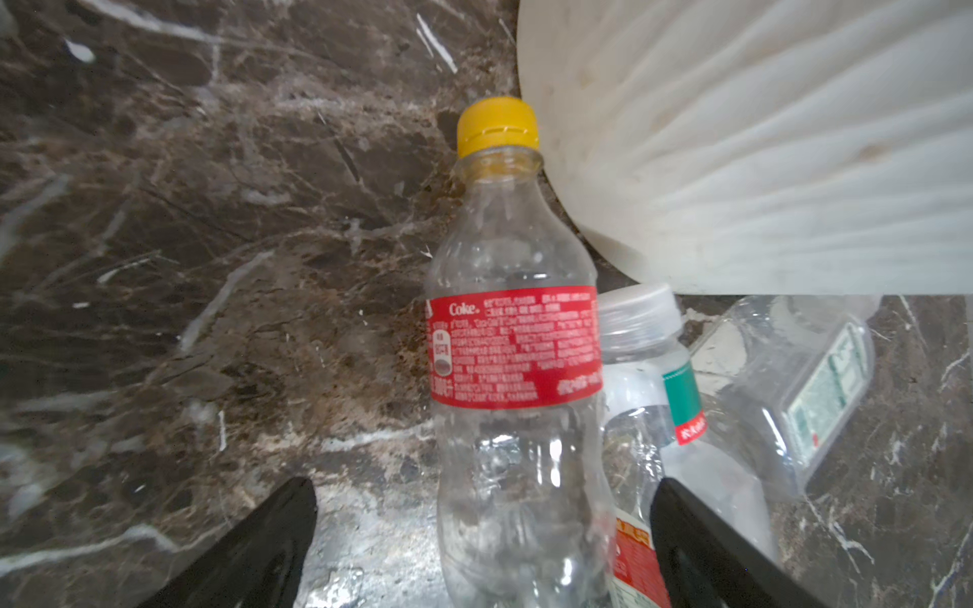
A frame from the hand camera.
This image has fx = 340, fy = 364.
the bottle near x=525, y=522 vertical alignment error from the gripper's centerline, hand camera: 0.6 inches down
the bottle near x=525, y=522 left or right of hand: right
